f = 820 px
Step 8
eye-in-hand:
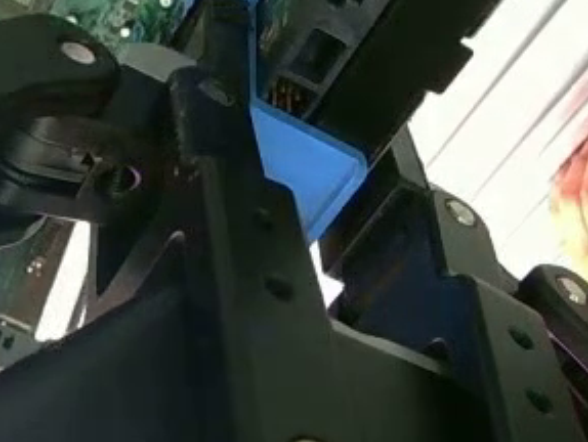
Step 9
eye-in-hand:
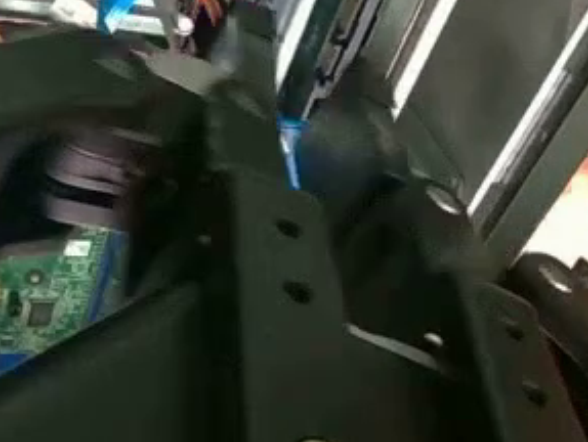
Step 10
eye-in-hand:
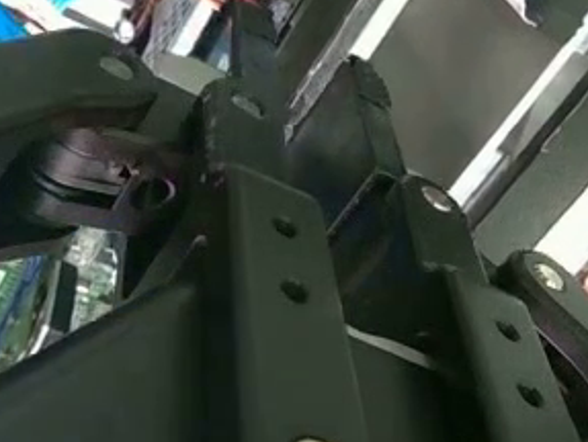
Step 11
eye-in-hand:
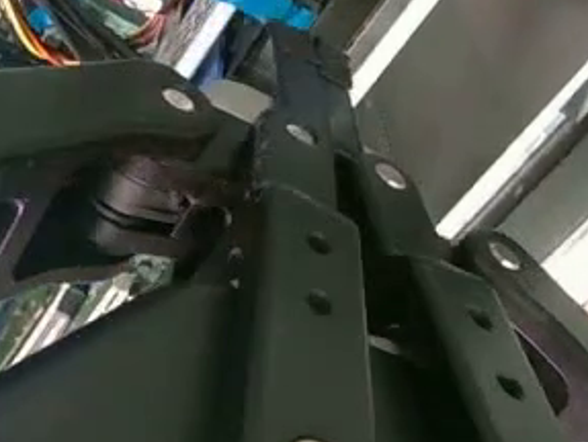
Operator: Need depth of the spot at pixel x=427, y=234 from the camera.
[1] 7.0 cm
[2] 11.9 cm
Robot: 2
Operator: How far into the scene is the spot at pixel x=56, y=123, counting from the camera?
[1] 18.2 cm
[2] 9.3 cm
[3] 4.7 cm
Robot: 2
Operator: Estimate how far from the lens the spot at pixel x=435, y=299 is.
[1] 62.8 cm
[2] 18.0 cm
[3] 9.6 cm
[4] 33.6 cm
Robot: 3
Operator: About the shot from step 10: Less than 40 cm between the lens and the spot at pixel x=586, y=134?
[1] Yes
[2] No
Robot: 1
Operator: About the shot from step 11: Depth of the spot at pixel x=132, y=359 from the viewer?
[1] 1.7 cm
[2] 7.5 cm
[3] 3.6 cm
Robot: 2
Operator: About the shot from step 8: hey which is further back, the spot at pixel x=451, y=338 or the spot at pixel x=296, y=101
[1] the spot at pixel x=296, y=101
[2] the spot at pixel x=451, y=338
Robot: 1
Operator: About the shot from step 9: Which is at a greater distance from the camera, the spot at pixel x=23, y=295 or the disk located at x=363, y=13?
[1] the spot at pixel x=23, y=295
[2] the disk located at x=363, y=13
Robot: 1
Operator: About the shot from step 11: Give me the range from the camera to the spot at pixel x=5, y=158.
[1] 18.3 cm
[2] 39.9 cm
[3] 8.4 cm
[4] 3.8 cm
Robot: 3
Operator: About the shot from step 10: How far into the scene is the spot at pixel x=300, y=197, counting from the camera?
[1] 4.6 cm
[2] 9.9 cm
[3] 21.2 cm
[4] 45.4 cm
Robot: 2
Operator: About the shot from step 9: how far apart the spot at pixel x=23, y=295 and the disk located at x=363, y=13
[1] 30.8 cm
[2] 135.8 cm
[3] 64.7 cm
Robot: 1
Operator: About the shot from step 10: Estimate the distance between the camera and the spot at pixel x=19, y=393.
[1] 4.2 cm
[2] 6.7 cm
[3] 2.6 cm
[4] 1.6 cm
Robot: 2
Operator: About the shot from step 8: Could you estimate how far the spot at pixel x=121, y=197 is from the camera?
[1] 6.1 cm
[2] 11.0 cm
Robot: 2
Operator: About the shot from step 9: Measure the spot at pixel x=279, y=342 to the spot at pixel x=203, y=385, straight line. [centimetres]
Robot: 0.8 cm
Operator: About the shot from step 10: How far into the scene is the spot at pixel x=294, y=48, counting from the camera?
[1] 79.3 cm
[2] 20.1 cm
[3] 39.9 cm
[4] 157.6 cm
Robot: 2
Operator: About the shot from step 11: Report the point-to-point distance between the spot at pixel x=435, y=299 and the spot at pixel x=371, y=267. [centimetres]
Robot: 1.7 cm
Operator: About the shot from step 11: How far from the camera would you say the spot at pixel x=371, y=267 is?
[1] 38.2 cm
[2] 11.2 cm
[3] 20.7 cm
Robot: 2
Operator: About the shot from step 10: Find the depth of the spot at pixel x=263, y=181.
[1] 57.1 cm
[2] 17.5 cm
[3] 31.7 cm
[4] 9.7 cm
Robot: 4
